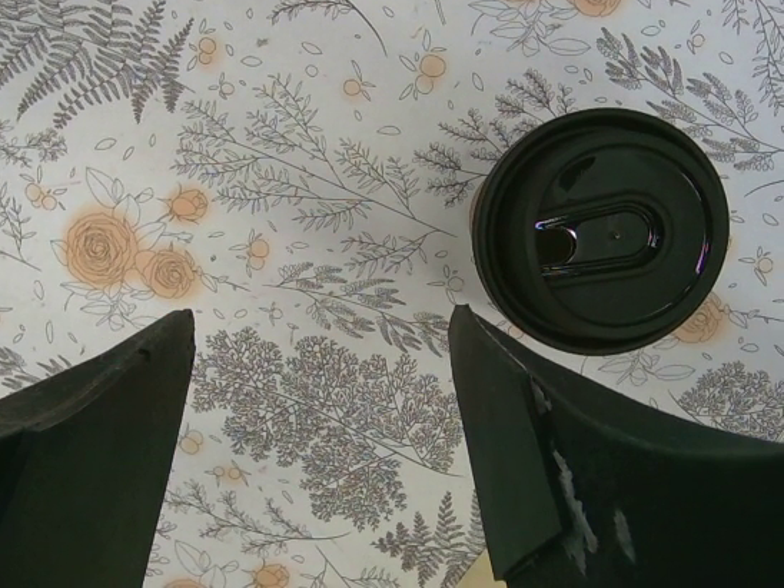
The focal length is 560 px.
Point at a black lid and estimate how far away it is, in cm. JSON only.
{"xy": [601, 222], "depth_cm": 19.2}
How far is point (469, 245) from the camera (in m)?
0.296
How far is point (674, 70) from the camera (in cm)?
27.9
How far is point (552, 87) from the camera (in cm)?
28.4
